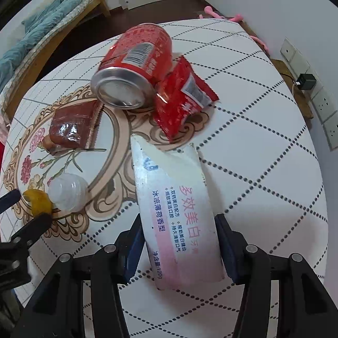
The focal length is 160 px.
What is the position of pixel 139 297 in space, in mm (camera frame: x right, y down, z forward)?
(-30, 120, 115)

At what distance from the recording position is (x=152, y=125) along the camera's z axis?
0.155 m

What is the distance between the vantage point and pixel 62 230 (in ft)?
0.484

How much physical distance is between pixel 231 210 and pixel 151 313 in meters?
0.128

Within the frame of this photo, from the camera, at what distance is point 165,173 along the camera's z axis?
0.335 feet

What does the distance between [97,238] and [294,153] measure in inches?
8.26

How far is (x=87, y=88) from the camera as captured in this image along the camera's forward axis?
195 mm

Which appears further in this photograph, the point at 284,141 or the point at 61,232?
the point at 61,232

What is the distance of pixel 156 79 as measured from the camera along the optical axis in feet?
0.413

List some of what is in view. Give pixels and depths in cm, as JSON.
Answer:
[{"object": "white toothpaste box", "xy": [178, 208], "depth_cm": 9.6}, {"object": "red wrapper", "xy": [184, 101], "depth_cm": 12.0}]

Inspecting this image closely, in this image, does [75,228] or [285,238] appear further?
[75,228]

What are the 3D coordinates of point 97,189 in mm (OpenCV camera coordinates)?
(-71, 20, 149)

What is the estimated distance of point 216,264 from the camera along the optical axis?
3.37 inches

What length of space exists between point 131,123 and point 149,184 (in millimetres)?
85

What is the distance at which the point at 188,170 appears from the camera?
10.6 centimetres

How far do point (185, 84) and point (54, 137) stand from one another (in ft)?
0.556

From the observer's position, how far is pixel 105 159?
156 millimetres
